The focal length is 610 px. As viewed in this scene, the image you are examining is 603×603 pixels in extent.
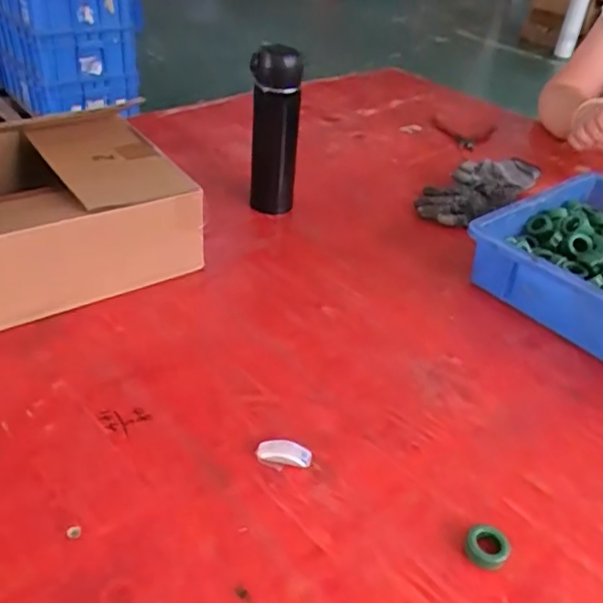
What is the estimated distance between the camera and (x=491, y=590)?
1.424 ft

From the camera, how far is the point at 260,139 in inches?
32.09

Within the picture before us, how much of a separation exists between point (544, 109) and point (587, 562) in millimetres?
980

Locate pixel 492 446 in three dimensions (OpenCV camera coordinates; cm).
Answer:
(17.2, 13.0, 54.6)

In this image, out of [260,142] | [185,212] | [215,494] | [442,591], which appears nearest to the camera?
[442,591]

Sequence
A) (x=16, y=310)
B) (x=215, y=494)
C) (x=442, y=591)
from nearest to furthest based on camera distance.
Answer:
(x=442, y=591) → (x=215, y=494) → (x=16, y=310)

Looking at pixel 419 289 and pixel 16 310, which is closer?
pixel 16 310

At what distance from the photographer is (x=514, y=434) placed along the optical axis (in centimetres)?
56.1

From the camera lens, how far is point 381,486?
503mm

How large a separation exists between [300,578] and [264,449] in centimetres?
11.1

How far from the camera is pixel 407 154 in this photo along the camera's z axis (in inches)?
43.72

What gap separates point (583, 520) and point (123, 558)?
35.9cm

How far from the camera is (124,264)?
2.146 ft

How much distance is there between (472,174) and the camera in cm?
95.1

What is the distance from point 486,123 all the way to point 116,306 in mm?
909

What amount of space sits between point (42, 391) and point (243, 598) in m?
0.263

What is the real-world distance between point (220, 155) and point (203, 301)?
39.3 cm

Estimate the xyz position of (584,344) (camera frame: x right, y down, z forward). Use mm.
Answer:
(307, 47, 661)

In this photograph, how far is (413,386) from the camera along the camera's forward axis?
0.595 meters

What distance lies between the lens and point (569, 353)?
2.183ft

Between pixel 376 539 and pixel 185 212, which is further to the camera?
pixel 185 212

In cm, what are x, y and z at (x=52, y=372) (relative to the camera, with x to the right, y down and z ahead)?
(-23.2, 6.6, 56.7)

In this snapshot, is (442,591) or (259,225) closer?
(442,591)
